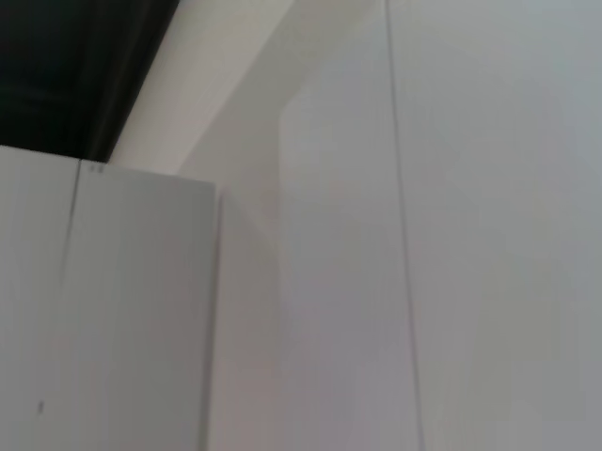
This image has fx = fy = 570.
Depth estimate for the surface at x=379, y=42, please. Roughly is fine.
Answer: Estimated at 95 centimetres.
